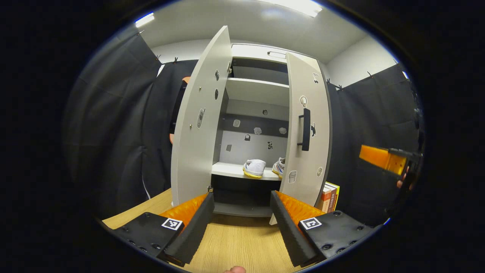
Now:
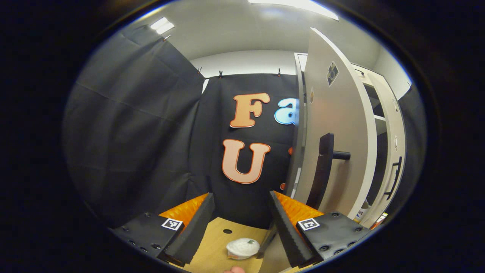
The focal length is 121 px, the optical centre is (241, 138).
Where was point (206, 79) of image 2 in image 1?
[162, 64]
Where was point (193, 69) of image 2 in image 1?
[153, 56]
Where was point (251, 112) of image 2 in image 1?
hidden
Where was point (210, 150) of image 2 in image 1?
[160, 126]
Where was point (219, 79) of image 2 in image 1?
[173, 64]
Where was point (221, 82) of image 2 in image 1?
[174, 67]
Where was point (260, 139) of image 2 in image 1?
hidden
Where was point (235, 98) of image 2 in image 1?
[183, 79]
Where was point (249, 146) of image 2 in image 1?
hidden
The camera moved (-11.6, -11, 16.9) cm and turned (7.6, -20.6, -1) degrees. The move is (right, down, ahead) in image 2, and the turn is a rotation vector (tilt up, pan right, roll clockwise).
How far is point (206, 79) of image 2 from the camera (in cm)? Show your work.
Match in image 1: (162, 64)
Lens distortion: too large to triangulate
Estimated depth ≈ 109.0 cm
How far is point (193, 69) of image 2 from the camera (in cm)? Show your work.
Match in image 1: (153, 56)
Lens distortion: too large to triangulate
Estimated depth ≈ 83.3 cm
